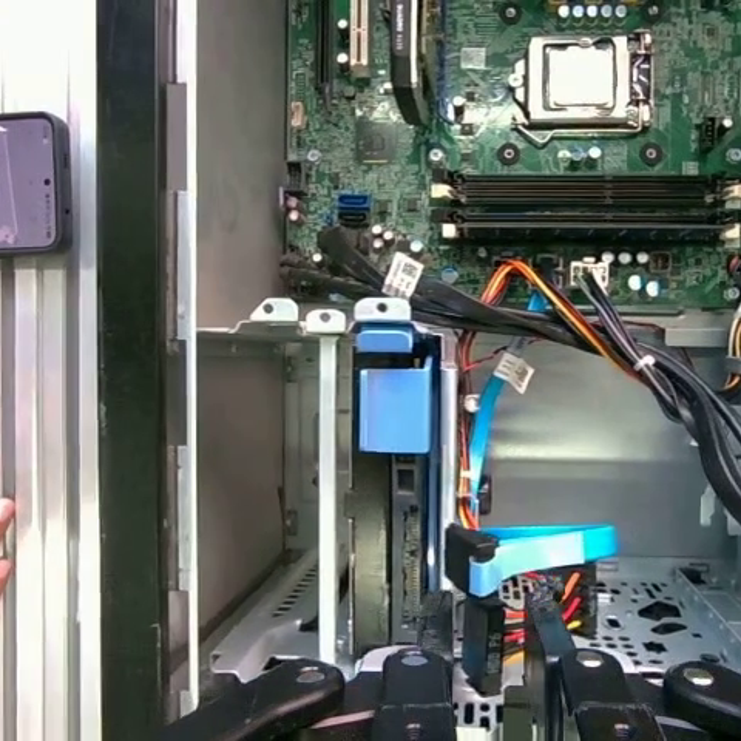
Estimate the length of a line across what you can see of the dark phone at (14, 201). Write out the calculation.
Physical size ~ 7.9 cm
Edge pixels: (12, 112), (16, 253)
Apparent size = sqrt((16 - 12)**2 + (253 - 112)**2) = 141 px
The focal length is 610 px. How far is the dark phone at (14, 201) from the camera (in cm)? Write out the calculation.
Distance from the camera = focal length * physical size / apparent size = 610 * 7.9 / 141 = 34.2 cm
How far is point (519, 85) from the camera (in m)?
0.321
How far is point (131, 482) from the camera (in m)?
0.177
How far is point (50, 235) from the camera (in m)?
0.342
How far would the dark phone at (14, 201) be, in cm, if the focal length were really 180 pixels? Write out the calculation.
Distance from the camera = focal length * physical size / apparent size = 180 * 7.9 / 141 = 10.1 cm
